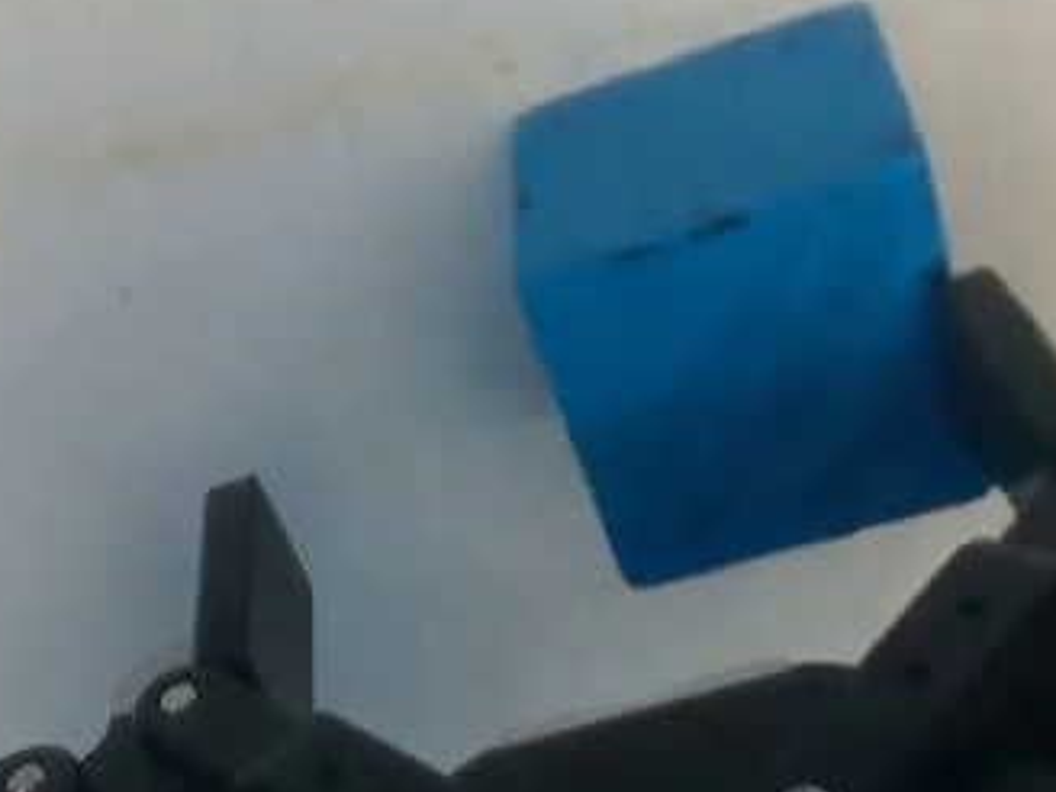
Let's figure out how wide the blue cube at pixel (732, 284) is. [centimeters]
Approx. 4.7 centimetres
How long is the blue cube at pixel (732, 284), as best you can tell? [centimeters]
Approx. 6.8 centimetres
